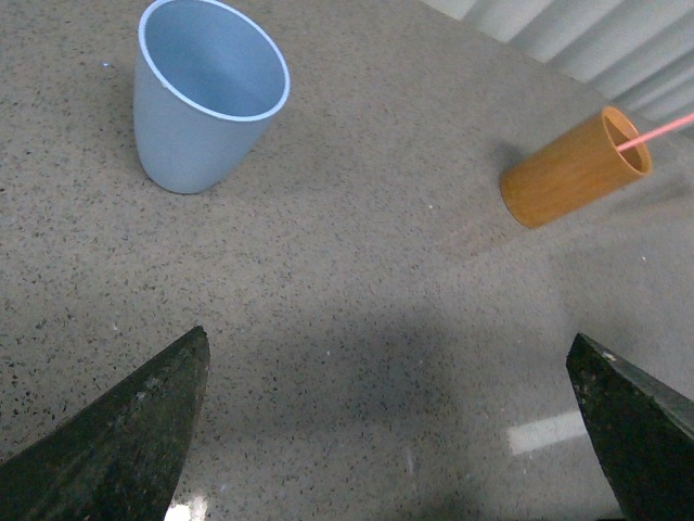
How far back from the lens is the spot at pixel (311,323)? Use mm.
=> About 314mm from the camera.
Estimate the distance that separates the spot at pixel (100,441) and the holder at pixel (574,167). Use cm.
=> Straight line: 46.6cm.
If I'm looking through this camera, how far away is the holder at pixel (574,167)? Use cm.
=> Somewhere near 42.9cm.
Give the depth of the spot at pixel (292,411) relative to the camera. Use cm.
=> That's 28.2cm.
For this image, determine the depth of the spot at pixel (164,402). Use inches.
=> Estimated at 3.2in.
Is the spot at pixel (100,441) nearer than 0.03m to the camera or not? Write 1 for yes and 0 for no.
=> 0
